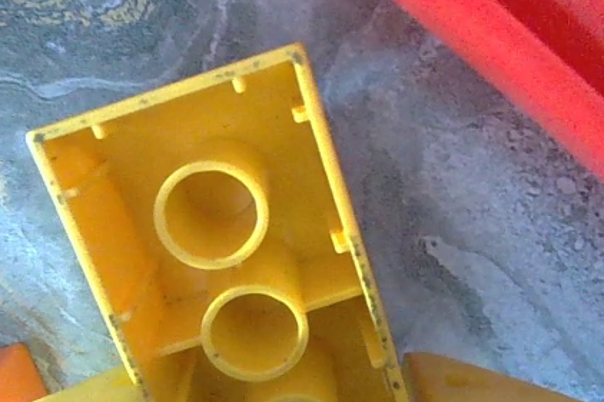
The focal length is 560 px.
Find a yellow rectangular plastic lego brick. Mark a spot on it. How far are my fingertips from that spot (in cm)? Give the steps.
Where the fingertips would meet: at (303, 382), depth ≈ 9.3 cm
Yellow rectangular plastic lego brick: at (198, 190), depth ≈ 7.8 cm
Forward = object depth − fingertip depth = 7.8 − 9.3 = -1.5 cm
Right of the fingertips ≈ -1.5 cm
Down from the fingertips ≈ -3.3 cm
Straight-line distance = √(forward² + right² + down²) = √((-1.5)² + (-1.5)² + (-3.3)²) = 3.9 cm
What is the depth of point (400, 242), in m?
0.091
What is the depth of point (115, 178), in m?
0.077
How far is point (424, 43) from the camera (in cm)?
8.3
